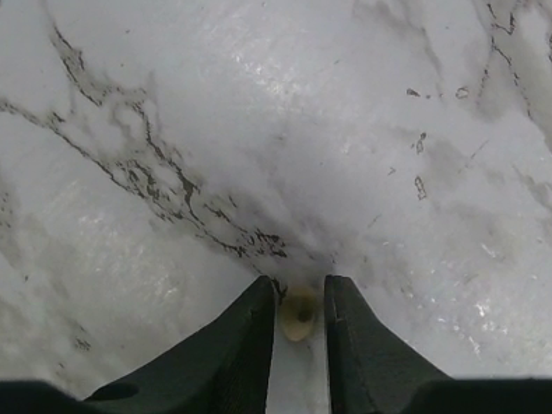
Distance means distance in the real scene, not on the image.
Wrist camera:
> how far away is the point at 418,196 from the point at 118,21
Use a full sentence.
The point at 118,21 and the point at 418,196 sit about 9.2 cm from each other.
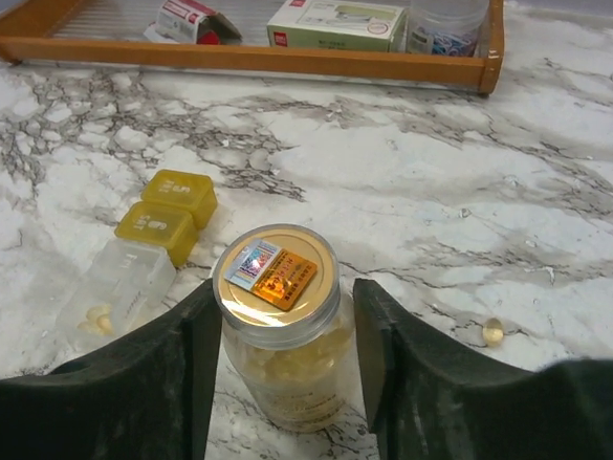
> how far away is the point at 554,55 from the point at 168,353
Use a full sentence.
The point at 168,353 and the point at 554,55 sit about 41.6 cm from each other.
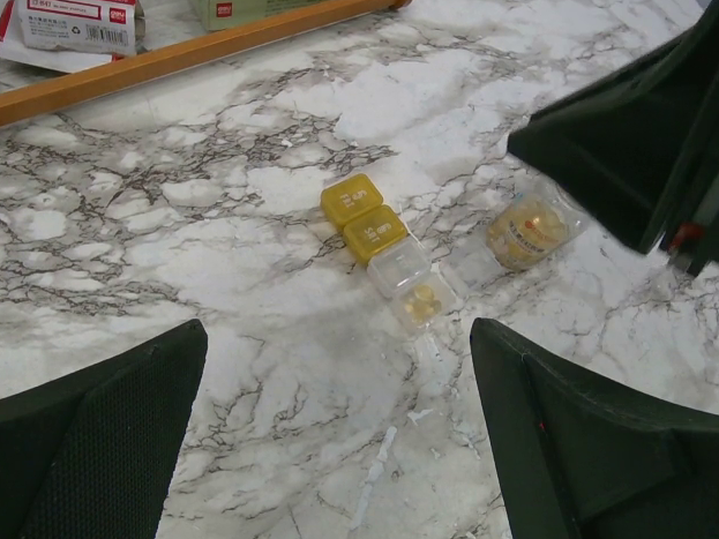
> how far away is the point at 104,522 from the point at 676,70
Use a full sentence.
The point at 676,70 and the point at 104,522 sit about 18.0 cm from each other.
